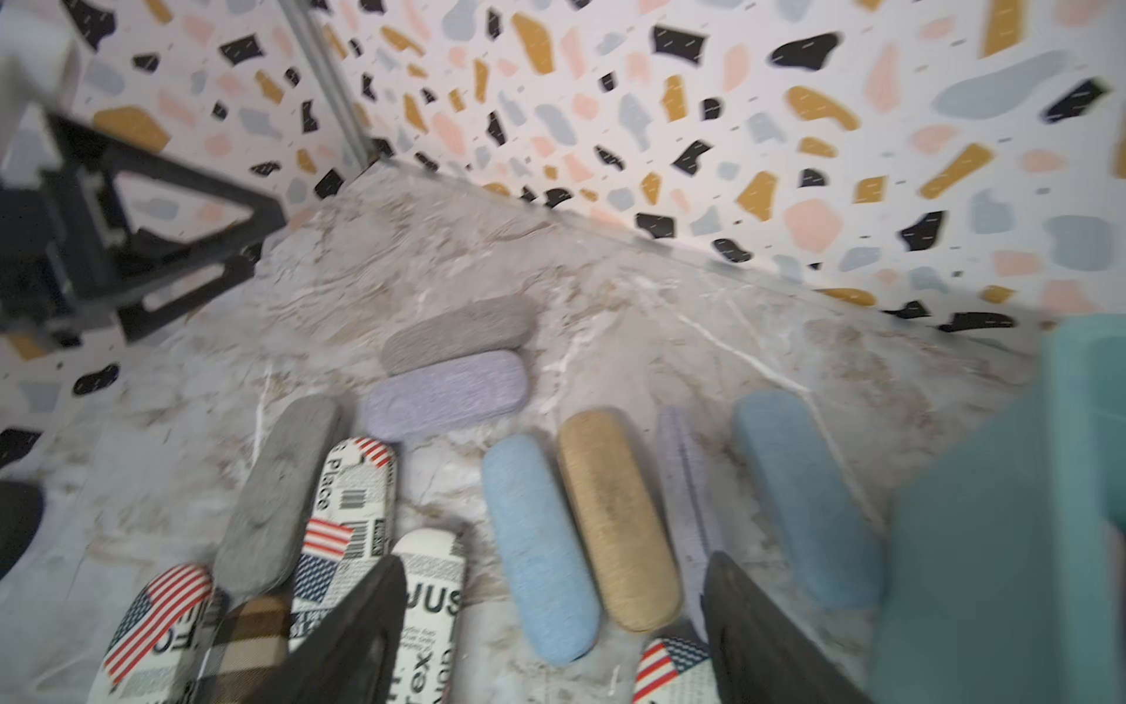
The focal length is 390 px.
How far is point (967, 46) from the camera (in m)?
0.281
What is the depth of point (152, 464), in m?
0.400
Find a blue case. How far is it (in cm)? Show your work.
Position in the image: (537, 538)
Endpoints: (502, 562), (577, 537)
Size in pixels = √((577 − 502)² + (562 − 537)²) = 79 px
True size ≈ 6.1 cm
Distance from the camera = focal length × true size / size in pixels = 390 × 6.1 / 79 = 30.1 cm
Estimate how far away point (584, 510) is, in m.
0.312
